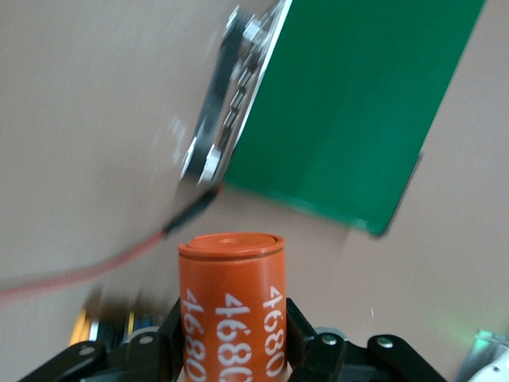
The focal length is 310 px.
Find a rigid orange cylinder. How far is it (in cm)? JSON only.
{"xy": [233, 305], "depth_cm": 10.8}
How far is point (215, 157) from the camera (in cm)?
21.1
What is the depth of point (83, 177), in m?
0.244
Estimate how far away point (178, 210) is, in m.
0.274
